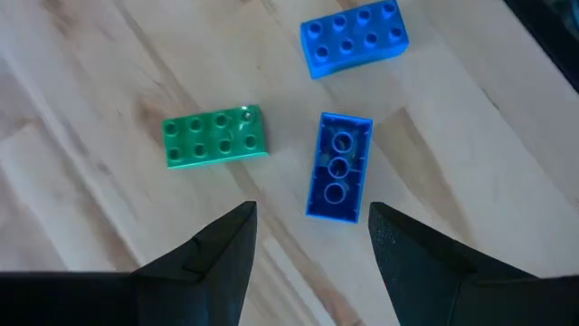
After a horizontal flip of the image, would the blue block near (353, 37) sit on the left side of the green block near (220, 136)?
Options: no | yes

yes

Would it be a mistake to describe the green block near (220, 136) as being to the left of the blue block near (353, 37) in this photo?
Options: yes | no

no

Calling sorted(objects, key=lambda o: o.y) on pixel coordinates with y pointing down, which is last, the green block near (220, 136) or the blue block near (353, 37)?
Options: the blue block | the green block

the green block

